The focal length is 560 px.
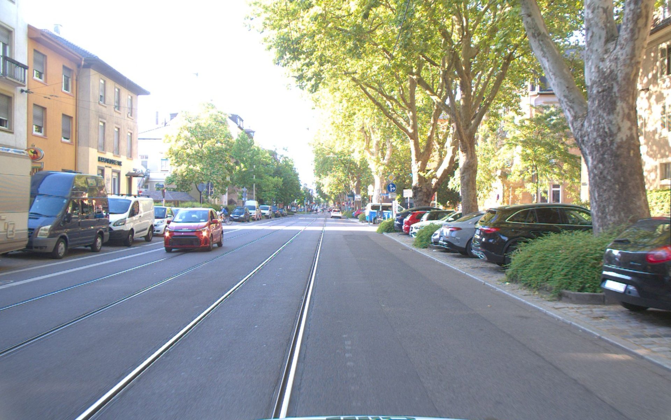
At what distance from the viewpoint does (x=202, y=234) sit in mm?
19825

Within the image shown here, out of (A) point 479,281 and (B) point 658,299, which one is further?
(A) point 479,281

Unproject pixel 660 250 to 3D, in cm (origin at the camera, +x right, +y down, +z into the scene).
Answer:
(424, 56, 748)

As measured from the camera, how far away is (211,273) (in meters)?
13.3

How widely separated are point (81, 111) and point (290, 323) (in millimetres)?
32321

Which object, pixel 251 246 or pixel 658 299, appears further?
pixel 251 246

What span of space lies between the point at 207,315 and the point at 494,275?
25.2ft

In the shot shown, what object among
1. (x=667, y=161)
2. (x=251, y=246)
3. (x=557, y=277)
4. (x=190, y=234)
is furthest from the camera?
(x=667, y=161)

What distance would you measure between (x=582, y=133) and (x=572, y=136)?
0.48 meters

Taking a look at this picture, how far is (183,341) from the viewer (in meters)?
6.75

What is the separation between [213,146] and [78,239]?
53.7m

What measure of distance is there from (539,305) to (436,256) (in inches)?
385

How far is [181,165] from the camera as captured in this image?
6905cm

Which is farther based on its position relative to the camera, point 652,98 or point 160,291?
point 652,98

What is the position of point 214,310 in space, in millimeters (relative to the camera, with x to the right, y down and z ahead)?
(-1937, 1519, 8667)

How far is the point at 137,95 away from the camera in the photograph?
144 ft

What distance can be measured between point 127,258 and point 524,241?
39.1ft

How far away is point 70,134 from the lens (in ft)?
113

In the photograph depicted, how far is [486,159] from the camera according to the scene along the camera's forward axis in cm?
5433

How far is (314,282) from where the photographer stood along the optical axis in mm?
12155

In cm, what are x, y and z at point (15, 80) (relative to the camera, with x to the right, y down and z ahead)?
(-1626, -599, 2819)

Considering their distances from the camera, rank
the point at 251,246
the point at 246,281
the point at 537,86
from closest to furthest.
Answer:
the point at 246,281 < the point at 251,246 < the point at 537,86

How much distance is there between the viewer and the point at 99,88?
36.4m
